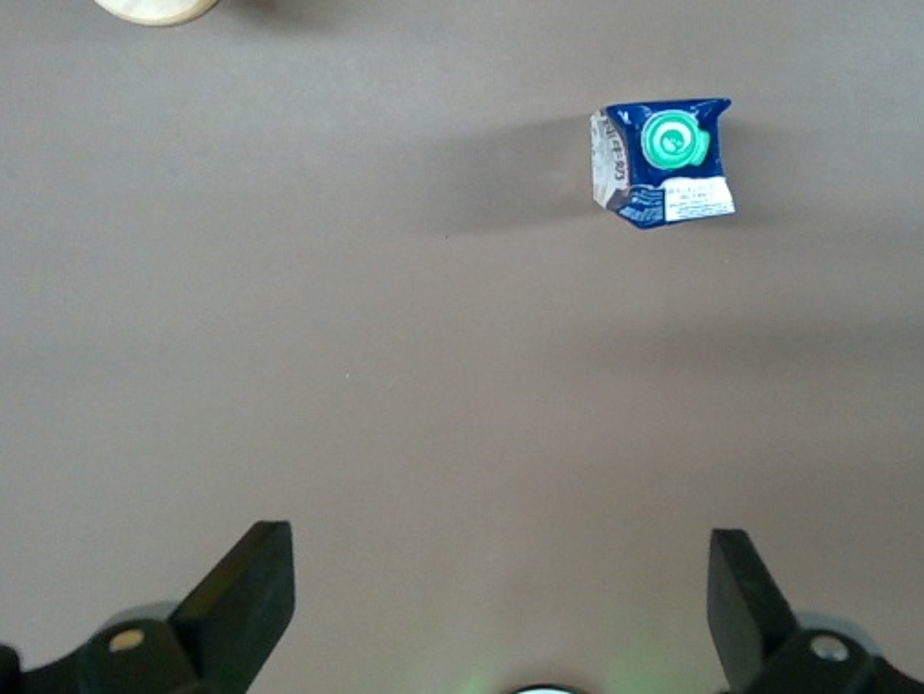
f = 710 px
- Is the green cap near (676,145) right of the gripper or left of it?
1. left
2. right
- 2
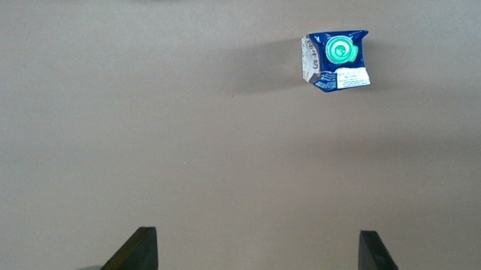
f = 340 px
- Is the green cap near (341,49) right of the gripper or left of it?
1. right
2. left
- 1
